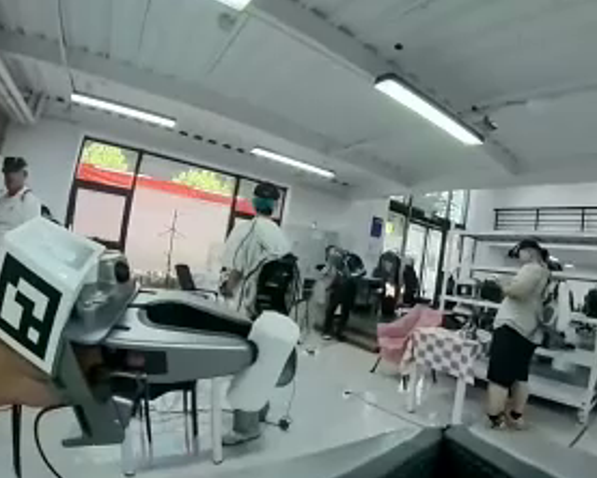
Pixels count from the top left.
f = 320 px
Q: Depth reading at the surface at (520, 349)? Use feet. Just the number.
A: 6.3
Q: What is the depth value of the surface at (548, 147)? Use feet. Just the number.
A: 8.7
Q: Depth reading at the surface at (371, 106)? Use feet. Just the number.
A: 10.2
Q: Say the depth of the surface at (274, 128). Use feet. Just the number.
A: 12.9
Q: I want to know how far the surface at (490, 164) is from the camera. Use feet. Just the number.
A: 11.4
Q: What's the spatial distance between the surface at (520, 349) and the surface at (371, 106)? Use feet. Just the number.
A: 8.7
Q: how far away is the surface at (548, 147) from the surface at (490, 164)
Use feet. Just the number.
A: 2.8
